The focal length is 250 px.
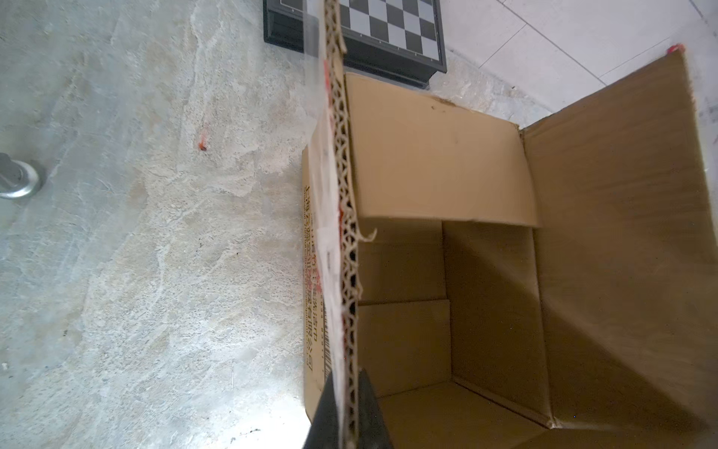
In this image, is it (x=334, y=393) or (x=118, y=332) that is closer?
(x=334, y=393)

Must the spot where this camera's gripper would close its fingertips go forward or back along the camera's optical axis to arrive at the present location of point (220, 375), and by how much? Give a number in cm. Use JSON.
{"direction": "forward", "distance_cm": 14.3}

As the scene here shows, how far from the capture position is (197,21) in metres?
0.268

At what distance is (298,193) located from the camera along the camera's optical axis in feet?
0.945

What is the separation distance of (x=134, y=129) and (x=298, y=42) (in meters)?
0.201

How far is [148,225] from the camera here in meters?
0.229

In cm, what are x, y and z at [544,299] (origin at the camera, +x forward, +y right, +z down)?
(23.8, 18.9, 5.4)

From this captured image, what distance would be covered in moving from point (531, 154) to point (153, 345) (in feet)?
1.249

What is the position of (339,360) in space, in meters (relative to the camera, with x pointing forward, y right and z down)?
(0.074, -0.002, 0.033)

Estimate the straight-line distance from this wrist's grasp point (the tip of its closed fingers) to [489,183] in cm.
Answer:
18.8

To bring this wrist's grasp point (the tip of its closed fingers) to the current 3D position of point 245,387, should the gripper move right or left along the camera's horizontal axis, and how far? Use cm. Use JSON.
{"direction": "left", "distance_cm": 9.7}

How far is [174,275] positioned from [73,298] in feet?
0.230

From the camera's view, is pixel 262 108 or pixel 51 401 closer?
pixel 51 401

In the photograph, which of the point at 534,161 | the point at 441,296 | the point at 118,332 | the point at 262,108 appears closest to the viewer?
the point at 118,332

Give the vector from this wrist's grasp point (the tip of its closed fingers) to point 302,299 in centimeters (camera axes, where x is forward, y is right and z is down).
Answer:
(18.1, -4.8, 1.0)

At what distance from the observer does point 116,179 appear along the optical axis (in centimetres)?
22.3

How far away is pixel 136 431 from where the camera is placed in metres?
0.208

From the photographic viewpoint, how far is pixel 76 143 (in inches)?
8.49

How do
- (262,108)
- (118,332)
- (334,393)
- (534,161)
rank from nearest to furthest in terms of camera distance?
(334,393) < (118,332) < (534,161) < (262,108)

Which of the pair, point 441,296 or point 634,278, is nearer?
point 634,278

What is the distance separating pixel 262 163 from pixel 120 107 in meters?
0.130

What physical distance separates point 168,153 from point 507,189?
31.5 centimetres

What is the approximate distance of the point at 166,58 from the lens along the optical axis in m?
0.252

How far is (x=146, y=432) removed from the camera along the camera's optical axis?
0.211 m

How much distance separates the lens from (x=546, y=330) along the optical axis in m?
0.239

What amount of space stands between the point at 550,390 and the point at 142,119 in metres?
0.455

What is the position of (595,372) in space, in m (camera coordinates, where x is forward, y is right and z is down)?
(0.207, 0.208, 0.103)
